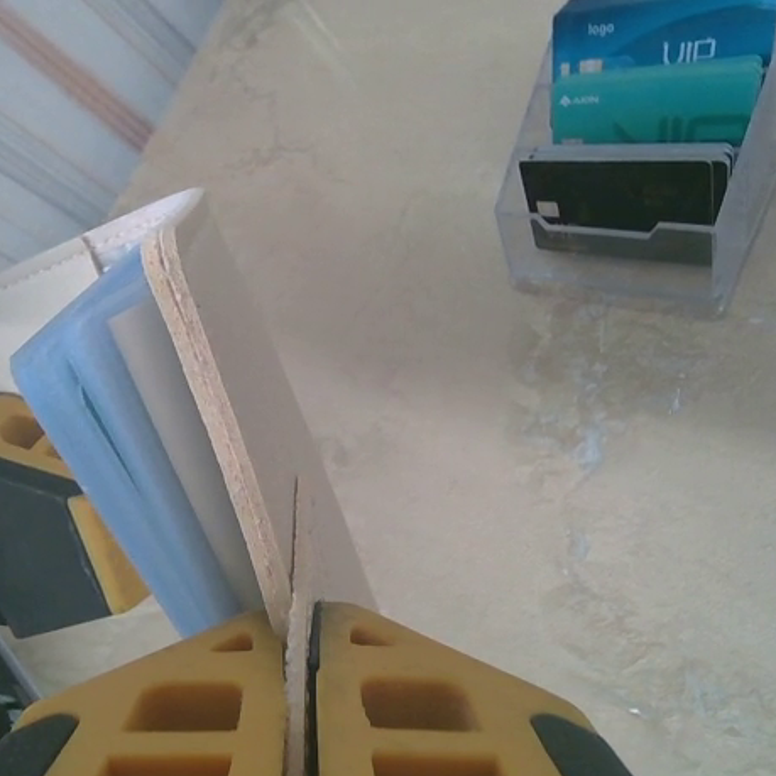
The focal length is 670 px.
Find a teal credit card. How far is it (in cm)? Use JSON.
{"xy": [700, 102], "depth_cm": 27.8}
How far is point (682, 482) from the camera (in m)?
0.283
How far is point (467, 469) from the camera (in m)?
0.344
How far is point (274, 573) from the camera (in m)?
0.080
